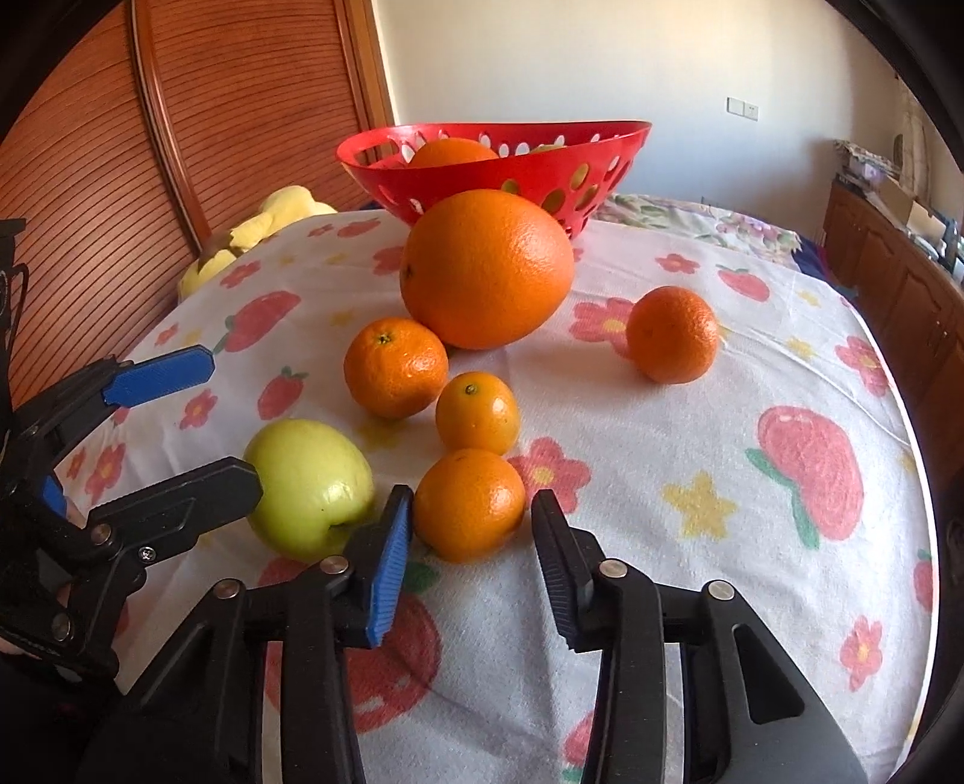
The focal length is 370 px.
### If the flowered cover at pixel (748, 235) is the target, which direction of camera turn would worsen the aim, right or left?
left

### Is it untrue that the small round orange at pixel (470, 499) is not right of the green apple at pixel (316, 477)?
yes

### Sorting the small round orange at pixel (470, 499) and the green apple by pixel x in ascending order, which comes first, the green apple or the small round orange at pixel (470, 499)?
the green apple

